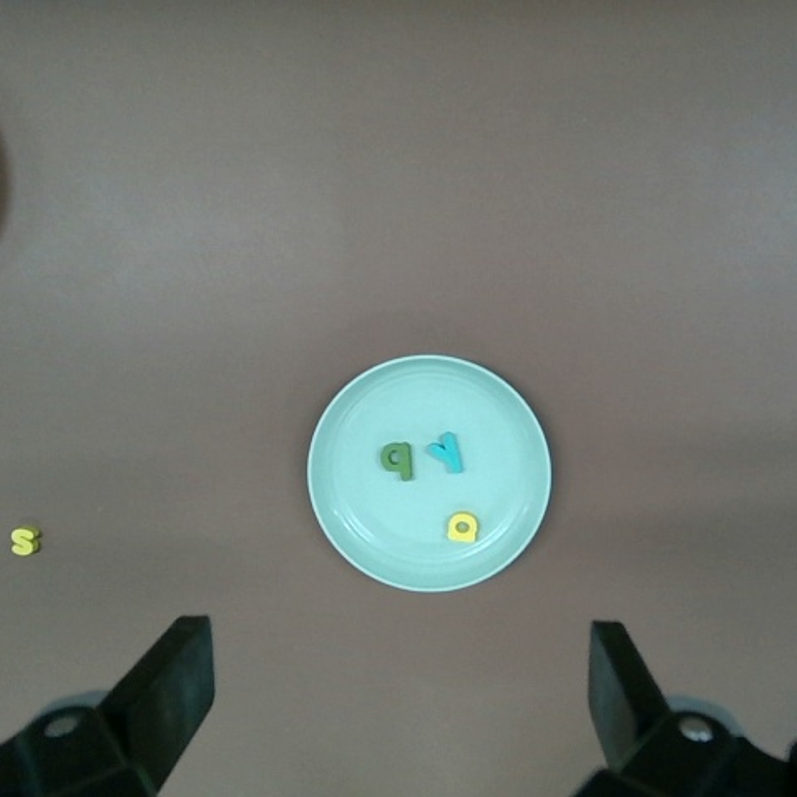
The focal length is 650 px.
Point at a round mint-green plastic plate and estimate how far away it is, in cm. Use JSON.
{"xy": [480, 464], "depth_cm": 54.3}
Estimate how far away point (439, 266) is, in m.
0.525
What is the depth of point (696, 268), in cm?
51.8
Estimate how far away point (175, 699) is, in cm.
12.9
